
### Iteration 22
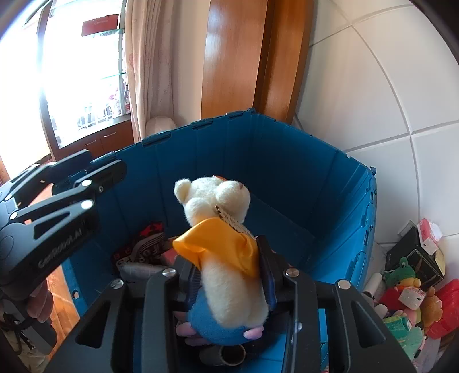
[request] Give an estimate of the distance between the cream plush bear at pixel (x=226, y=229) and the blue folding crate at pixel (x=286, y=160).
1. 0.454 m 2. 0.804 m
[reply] 1. 0.454 m

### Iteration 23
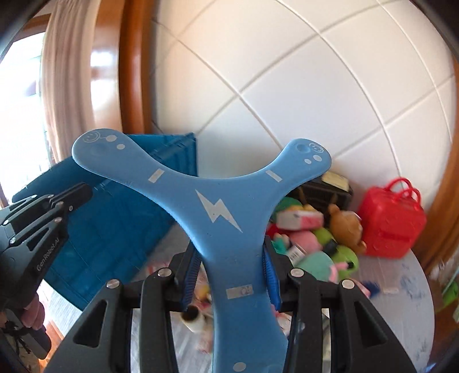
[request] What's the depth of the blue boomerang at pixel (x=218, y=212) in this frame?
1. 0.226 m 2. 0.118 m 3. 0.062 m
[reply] 2. 0.118 m
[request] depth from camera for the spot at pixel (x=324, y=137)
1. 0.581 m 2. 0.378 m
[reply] 1. 0.581 m
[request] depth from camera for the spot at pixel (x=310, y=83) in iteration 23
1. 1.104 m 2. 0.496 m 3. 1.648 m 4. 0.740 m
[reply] 2. 0.496 m
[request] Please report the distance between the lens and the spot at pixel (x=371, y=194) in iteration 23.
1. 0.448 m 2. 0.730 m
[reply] 1. 0.448 m

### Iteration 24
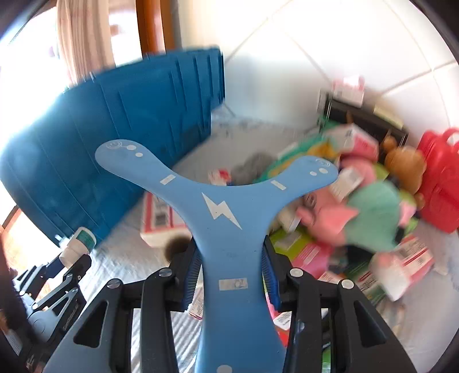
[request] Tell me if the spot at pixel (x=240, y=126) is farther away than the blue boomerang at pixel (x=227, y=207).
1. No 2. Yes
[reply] 2. Yes
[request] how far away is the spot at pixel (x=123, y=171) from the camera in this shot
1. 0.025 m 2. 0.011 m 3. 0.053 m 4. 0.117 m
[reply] 4. 0.117 m
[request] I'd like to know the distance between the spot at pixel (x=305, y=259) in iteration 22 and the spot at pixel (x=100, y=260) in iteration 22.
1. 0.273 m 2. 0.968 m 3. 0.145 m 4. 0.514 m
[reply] 4. 0.514 m
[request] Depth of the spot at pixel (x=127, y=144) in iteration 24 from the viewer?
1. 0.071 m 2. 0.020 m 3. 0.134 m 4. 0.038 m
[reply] 3. 0.134 m
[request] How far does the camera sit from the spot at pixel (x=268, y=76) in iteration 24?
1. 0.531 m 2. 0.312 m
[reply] 1. 0.531 m
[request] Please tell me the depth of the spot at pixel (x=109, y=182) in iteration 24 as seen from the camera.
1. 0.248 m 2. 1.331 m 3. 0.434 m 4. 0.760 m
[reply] 1. 0.248 m
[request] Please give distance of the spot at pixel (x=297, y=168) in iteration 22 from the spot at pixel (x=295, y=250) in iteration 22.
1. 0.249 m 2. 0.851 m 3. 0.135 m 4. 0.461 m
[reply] 1. 0.249 m
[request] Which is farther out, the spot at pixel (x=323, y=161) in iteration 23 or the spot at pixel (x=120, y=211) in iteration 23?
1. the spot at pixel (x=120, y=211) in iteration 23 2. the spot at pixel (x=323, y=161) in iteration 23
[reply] 1. the spot at pixel (x=120, y=211) in iteration 23
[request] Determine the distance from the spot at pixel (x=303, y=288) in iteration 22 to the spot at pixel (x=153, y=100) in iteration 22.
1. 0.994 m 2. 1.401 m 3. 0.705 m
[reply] 2. 1.401 m
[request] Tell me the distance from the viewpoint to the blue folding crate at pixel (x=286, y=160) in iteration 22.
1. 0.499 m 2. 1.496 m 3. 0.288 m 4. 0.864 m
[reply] 1. 0.499 m
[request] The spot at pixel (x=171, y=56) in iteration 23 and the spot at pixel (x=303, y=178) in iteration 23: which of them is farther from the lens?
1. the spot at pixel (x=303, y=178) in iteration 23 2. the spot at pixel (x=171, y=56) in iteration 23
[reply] 2. the spot at pixel (x=171, y=56) in iteration 23
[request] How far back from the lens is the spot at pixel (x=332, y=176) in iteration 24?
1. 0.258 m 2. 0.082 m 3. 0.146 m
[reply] 3. 0.146 m
